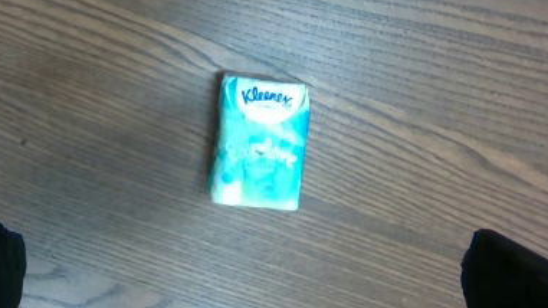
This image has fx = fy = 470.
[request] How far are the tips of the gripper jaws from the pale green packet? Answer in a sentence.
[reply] From the fingertips, the distance to the pale green packet comes to 17.4 centimetres.
